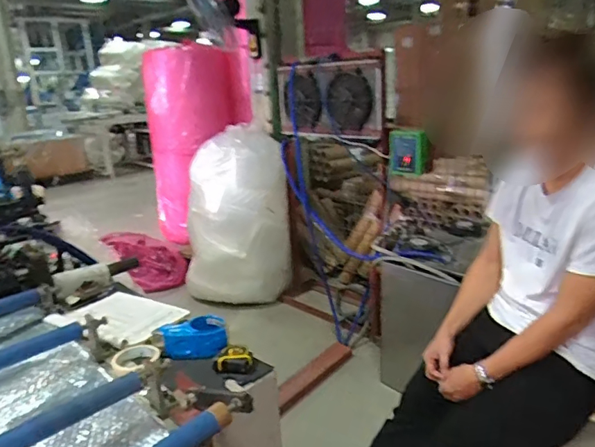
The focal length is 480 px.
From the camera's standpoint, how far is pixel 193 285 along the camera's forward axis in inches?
111.41

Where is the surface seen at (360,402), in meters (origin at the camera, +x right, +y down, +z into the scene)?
(0.267, 0.751, 2.000)

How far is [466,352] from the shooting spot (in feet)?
3.982

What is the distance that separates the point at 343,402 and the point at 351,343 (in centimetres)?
51.8

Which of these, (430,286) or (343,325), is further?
(343,325)

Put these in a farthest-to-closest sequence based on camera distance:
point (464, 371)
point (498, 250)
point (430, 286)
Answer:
point (430, 286), point (498, 250), point (464, 371)

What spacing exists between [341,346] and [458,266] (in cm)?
69.2

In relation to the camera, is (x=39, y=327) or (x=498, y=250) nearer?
(x=39, y=327)

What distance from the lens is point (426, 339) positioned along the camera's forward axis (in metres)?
2.205

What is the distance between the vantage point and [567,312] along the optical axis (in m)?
1.001

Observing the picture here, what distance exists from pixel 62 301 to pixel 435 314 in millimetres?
1502

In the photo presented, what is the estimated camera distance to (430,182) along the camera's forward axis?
8.420ft

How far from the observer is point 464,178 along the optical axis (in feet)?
7.943

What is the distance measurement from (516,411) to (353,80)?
1.553 metres

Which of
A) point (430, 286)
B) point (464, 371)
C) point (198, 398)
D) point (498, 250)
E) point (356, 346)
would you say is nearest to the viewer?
point (198, 398)

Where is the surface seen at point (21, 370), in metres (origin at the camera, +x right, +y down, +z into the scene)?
(-0.583, 0.311, 1.003)

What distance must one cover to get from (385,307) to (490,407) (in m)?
0.963

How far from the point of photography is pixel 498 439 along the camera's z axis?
3.763 ft

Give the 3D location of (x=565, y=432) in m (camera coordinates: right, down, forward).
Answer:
(0.633, 0.492, 1.123)

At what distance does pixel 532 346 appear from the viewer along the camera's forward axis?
104.4 centimetres

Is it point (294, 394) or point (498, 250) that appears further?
point (294, 394)

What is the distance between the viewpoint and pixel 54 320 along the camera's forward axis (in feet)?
3.859

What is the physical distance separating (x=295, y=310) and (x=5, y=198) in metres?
1.760
